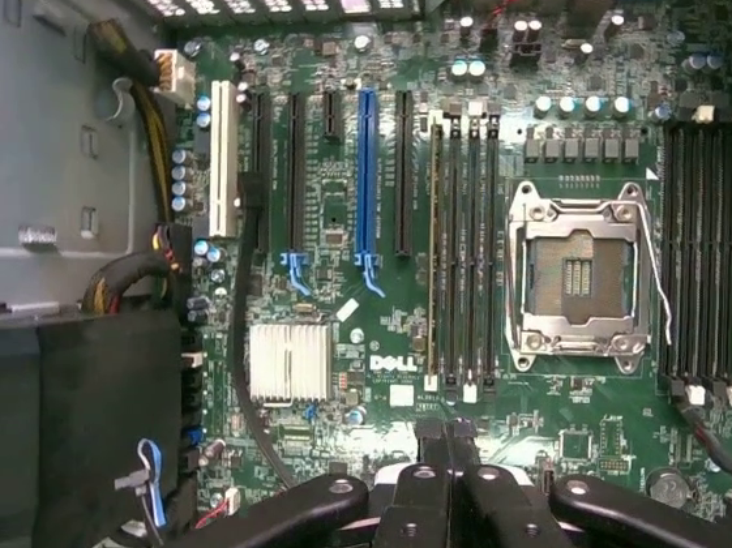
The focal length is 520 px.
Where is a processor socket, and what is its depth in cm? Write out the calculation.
Location: (576, 261)
Edge pixels: (576, 355), (580, 200)
Size in pixels = sqrt((580 - 576)^2 + (355 - 200)^2) = 155 px
True size ≈ 8.4 cm
Distance from the camera = focal length * true size / size in pixels = 520 * 8.4 / 155 = 28.2 cm
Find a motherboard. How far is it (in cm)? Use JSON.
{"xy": [506, 227], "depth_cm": 28.2}
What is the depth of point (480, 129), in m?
0.28
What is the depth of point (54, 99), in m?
0.22
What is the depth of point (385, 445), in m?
0.29
